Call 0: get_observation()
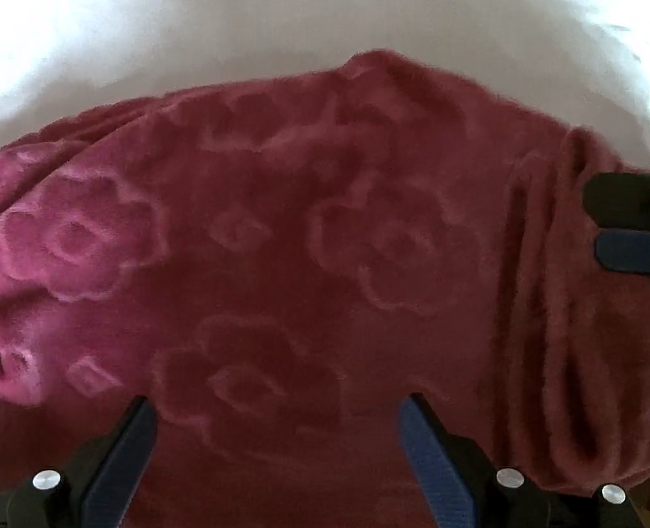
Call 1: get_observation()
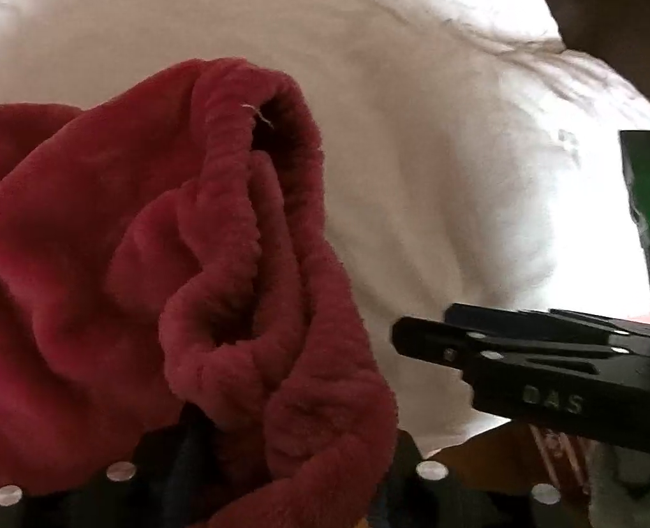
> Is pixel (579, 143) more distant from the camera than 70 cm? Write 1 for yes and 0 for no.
0
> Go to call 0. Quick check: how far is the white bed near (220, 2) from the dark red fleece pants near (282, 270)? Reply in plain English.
It's about 24.1 cm.
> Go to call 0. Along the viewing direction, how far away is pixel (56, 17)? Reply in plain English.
It's 24.5 cm away.
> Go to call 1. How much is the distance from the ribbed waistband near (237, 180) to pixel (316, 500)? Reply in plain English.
Best guess: 8.3 cm.
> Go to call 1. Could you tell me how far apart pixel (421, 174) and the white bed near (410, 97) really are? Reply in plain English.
The distance is about 9.6 cm.
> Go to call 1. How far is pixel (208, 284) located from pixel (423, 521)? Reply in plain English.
Approximately 7.6 cm.
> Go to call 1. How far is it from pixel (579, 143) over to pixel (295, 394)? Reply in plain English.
About 50.2 cm apart.
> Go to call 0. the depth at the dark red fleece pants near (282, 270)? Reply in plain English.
19.1 cm.
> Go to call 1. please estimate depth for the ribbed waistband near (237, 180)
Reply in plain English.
Depth: 10.5 cm.
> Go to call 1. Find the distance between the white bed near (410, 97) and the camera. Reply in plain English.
Approximately 38.6 cm.
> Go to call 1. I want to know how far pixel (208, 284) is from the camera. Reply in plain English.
Close to 9.8 cm.
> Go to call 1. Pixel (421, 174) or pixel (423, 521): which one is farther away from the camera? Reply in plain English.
Pixel (421, 174).
